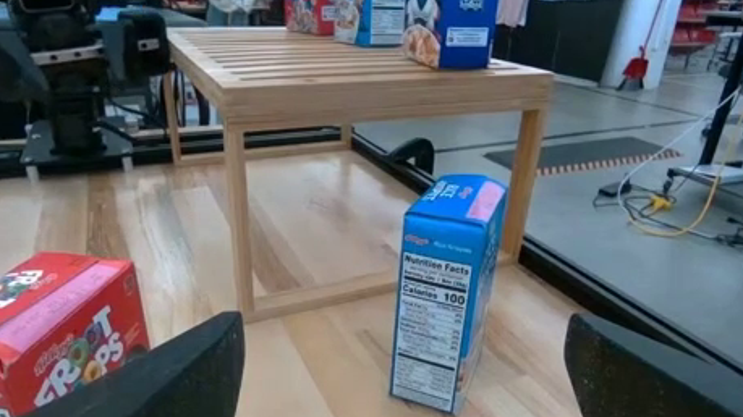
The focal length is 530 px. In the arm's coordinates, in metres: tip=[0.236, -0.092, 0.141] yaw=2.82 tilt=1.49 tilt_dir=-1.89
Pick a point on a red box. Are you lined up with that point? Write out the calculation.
Red box: at (21, 349)
Going straight down, the gripper lands: below the image
Offset right in the image ≈ -0.114 m
Offset up in the image ≈ 0.042 m
Image right, in the arm's axes = (cos(yaw), sin(yaw)) = (cos(2.82), sin(2.82)) = (-0.949, 0.316)
Image up, in the arm's axes = (-sin(yaw), cos(yaw)) = (-0.316, -0.949)
Move = offset right · image right + offset up · image up = -0.114 · (-0.949, 0.316) + 0.042 · (-0.316, -0.949) = (0.095, -0.076) m
Target = tip + move = (0.236, -0.092) + (0.095, -0.076) = (0.331, -0.168) m
Length of the move = √(0.095² + (-0.076)²) = 0.122 m
Lined up (within 0.02 m)? 0.122 ≥ 0.02, so no
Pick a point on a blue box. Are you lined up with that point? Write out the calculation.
Blue box: at (449, 294)
Going straight down, the gripper lands: below the image
Offset right in the image ≈ 0.038 m
Offset up in the image ≈ 0.146 m
Image right, in the arm's axes = (cos(yaw), sin(yaw)) = (cos(2.82), sin(2.82)) = (-0.949, 0.316)
Image up, in the arm's axes = (-sin(yaw), cos(yaw)) = (-0.316, -0.949)
Move = offset right · image right + offset up · image up = 0.038 · (-0.949, 0.316) + 0.146 · (-0.316, -0.949) = (-0.082, -0.127) m
Target = tip + move = (0.236, -0.092) + (-0.082, -0.127) = (0.154, -0.219) m
Length of the move = √((-0.082)² + (-0.127)²) = 0.151 m
Lined up (within 0.02 m)? 0.151 ≥ 0.02, so no
